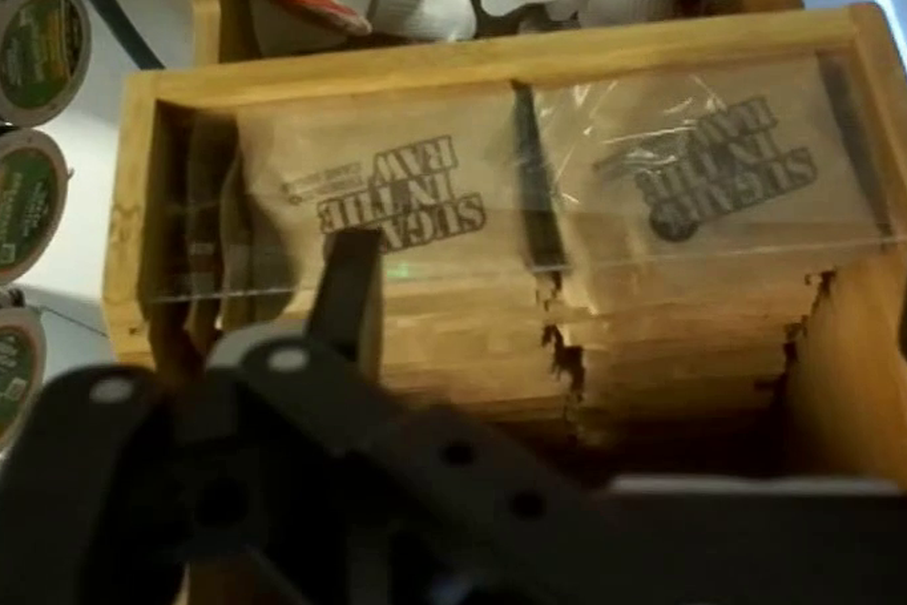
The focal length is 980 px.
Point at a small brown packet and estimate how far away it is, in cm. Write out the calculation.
Pixel: (713, 181)
Opposite edges: (555, 204), (868, 159)
Size in the image = sqrt((868 - 555)^2 + (204 - 159)^2) = 316 px
Physical size ≈ 6.7 cm
Distance = focal length * physical size / size in the image = 980 * 6.7 / 316 = 20.8 cm
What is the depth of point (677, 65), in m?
0.214
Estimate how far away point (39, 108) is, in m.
0.333
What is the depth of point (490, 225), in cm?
20.9
